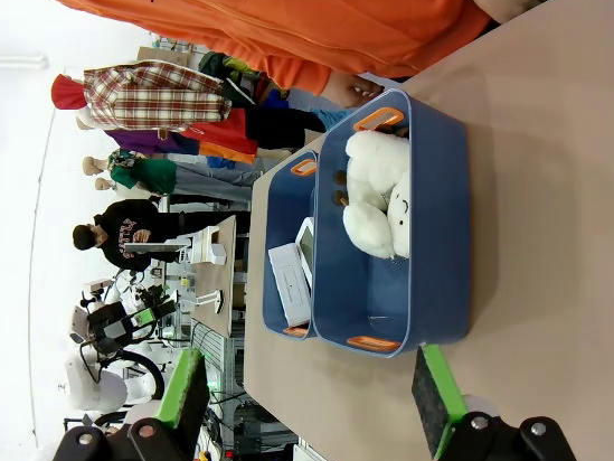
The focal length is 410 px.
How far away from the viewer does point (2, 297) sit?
12.481 feet

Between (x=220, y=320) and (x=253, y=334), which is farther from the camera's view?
(x=220, y=320)

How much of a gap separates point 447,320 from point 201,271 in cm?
238.6

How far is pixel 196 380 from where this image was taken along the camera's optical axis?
4.80 inches

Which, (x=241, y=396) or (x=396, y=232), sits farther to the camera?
(x=241, y=396)

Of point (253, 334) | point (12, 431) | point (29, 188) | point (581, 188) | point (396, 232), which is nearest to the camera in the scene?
point (581, 188)

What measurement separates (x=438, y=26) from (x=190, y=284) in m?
2.678

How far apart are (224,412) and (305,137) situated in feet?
4.871

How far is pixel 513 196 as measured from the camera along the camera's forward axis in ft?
1.197

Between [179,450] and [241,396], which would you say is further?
[241,396]

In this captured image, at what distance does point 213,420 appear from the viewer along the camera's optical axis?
6.400ft

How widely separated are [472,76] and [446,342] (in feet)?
0.994

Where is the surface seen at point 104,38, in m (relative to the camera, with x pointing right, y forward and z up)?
(-2.320, 3.927, 2.257)

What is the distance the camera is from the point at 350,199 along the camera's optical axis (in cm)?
53.4

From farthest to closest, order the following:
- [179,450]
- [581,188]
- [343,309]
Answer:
1. [343,309]
2. [581,188]
3. [179,450]

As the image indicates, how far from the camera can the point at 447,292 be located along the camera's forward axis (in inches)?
14.85

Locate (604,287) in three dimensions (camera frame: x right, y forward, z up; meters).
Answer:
(0.243, 0.265, -0.042)

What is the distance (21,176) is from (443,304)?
5.349 metres

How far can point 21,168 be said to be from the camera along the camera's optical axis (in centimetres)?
415.9

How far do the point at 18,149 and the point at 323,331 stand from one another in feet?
17.303

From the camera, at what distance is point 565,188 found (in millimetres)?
311

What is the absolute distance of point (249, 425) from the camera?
225.3cm

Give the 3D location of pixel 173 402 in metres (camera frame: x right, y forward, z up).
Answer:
(-0.038, 0.105, -0.049)
